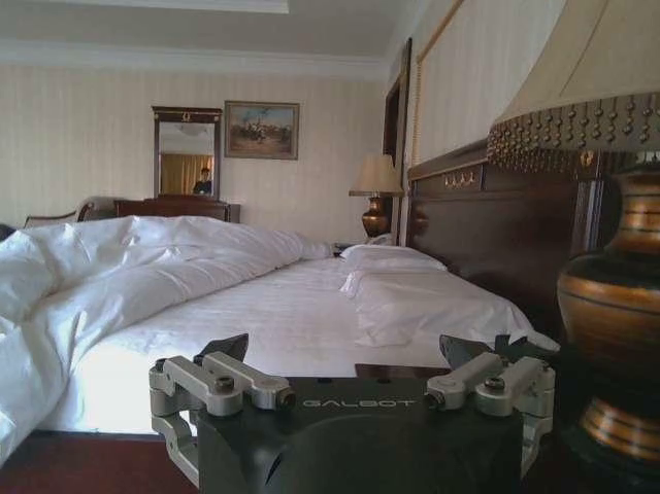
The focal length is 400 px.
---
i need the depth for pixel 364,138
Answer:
14.0 ft.
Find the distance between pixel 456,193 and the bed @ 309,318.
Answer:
3.1 ft.
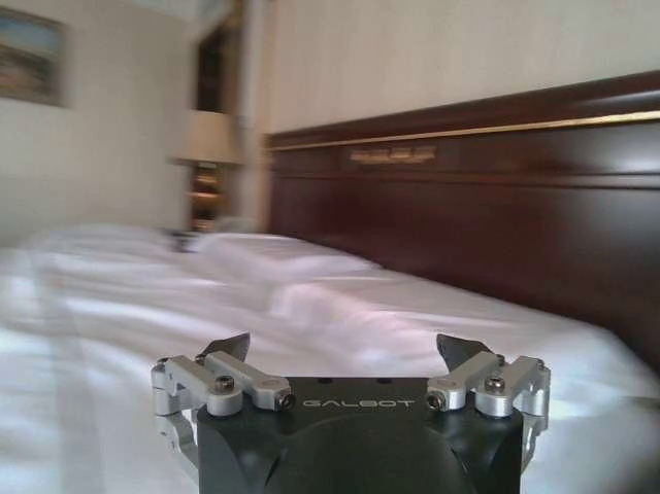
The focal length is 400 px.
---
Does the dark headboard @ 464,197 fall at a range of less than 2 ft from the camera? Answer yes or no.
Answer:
No.
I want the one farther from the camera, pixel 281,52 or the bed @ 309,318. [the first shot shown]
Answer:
Pixel 281,52.
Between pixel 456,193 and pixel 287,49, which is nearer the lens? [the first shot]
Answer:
Pixel 456,193.
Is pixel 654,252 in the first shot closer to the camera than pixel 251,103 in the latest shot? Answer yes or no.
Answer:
Yes.
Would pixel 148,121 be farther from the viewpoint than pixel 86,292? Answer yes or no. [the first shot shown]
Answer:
Yes.
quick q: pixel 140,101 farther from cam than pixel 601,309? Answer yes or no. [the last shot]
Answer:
Yes.
